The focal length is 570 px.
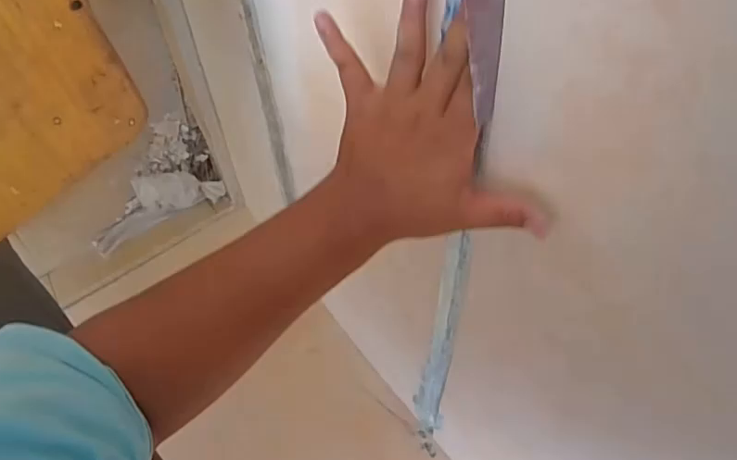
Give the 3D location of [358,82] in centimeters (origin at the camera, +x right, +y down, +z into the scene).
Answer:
(-0.6, -9.5, 36.1)

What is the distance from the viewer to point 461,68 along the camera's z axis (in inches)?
12.76

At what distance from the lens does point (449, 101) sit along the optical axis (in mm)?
335

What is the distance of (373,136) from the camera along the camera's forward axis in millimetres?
357

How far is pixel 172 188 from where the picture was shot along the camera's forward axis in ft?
3.644

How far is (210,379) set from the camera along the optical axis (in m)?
0.337

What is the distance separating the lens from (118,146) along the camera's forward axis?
0.465m

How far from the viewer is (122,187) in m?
1.085

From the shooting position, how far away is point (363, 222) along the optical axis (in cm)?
34.8

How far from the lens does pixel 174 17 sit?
84.2 cm
